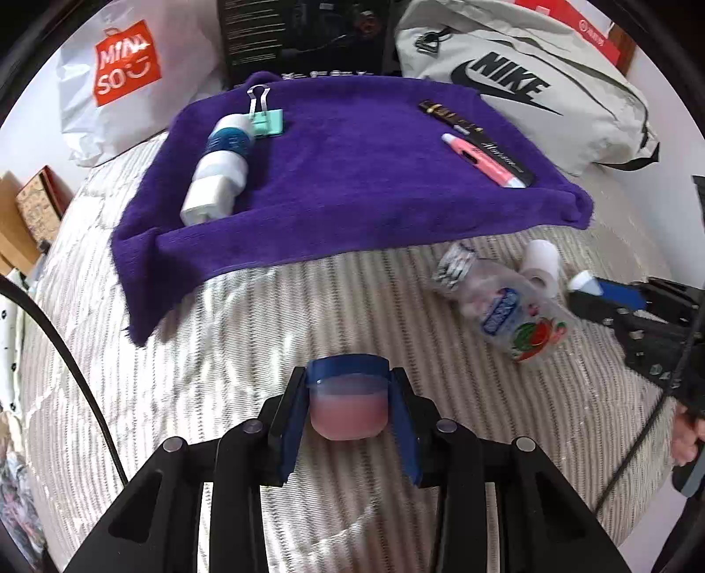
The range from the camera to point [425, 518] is 10 cm.
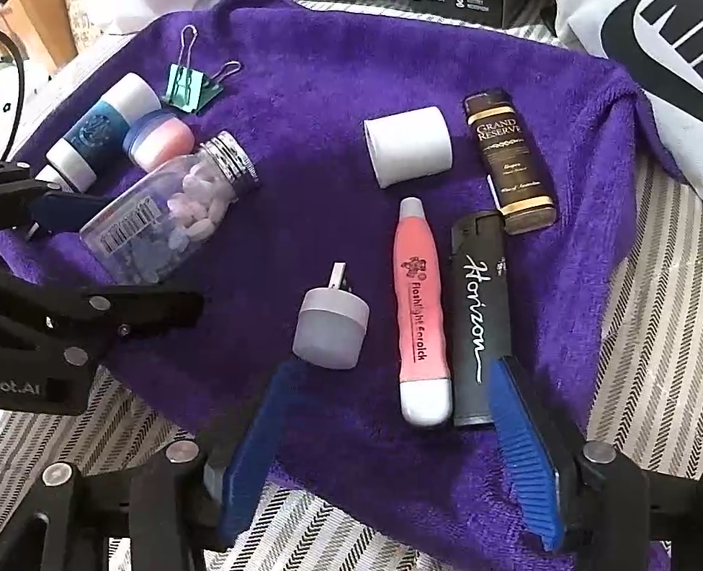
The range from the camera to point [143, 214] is 17 cm.
